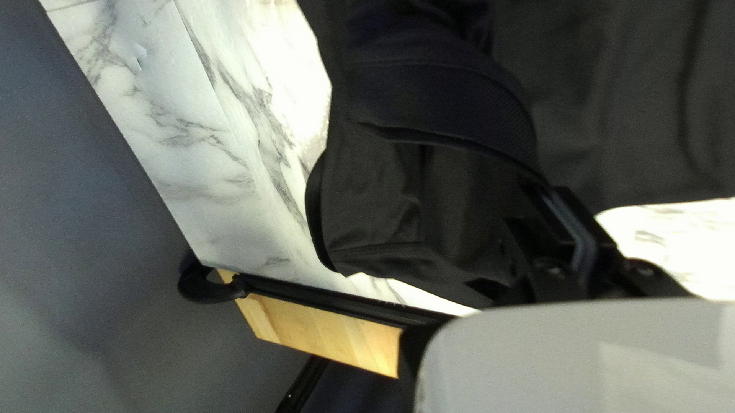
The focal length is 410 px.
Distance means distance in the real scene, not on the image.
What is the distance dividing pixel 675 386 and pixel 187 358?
62.0 centimetres

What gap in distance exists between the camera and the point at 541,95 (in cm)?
21.9

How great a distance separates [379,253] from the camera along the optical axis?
1.029 feet

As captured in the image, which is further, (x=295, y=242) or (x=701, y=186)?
(x=295, y=242)

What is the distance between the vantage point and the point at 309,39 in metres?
0.27

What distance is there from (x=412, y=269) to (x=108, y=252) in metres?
0.36

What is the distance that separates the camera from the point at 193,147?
1.295ft

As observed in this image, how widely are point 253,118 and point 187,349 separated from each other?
0.39 metres

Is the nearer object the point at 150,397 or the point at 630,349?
the point at 630,349

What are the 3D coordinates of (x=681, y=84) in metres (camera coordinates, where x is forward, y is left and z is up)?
(0.196, -0.148, 0.063)

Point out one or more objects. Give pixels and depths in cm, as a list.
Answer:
- curved hem [316, 210]: 32.0 cm

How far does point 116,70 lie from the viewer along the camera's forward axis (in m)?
0.37

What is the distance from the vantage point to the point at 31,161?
389 mm

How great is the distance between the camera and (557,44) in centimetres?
20.4

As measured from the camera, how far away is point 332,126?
28.6 centimetres

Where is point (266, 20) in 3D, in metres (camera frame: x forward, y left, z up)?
(0.277, 0.069, 0.131)

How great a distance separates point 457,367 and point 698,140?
214mm

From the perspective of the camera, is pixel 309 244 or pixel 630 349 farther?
pixel 309 244
